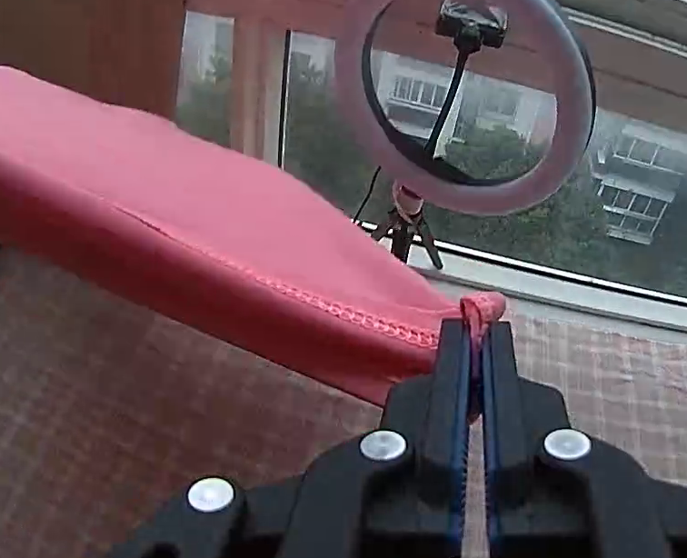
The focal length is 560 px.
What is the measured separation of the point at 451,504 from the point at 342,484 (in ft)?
0.053

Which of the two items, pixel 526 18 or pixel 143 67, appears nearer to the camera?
pixel 526 18

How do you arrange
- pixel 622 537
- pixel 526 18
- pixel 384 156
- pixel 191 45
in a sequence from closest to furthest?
1. pixel 622 537
2. pixel 526 18
3. pixel 384 156
4. pixel 191 45

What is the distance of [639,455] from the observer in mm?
576

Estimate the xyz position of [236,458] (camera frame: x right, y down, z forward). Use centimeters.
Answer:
(-11.6, 18.5, 55.1)

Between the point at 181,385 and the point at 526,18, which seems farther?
the point at 181,385

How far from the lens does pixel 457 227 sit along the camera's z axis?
2.707 ft

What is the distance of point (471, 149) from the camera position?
584mm

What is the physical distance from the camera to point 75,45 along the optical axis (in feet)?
2.096

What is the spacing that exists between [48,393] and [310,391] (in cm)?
30.5

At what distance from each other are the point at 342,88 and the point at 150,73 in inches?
11.23

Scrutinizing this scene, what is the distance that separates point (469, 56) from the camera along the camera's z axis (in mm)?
513

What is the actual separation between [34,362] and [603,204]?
791mm

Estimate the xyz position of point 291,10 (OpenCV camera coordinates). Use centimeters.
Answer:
(-6.8, -28.7, 56.1)

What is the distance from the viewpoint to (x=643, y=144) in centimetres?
66.0

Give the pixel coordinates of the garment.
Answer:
[112, 184]

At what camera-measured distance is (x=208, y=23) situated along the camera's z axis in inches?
25.50

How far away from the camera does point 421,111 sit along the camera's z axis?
0.582m

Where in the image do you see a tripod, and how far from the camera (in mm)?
[405,225], 629 mm
